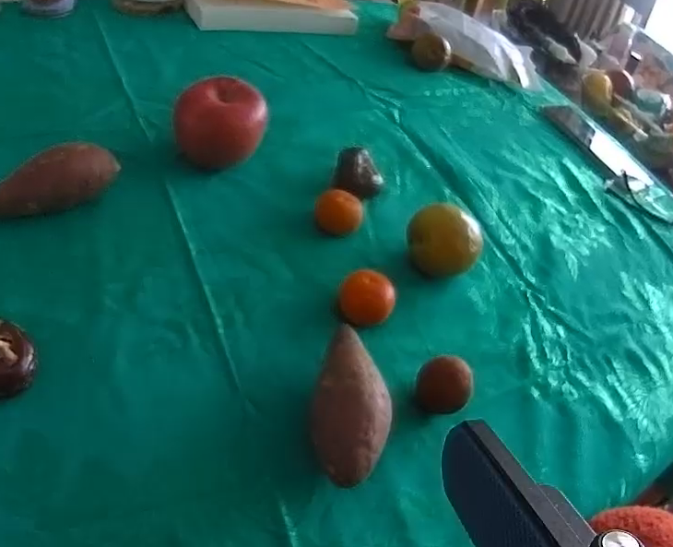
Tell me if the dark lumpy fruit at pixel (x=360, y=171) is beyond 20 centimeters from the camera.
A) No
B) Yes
B) Yes
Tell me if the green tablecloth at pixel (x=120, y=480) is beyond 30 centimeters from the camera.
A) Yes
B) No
B) No
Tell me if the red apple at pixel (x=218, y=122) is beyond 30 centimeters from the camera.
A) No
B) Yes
B) Yes
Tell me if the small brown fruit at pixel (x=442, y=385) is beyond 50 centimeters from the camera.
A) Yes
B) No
B) No
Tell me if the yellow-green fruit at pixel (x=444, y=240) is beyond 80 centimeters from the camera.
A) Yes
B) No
B) No
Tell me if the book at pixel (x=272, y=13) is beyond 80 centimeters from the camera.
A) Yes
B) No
B) No
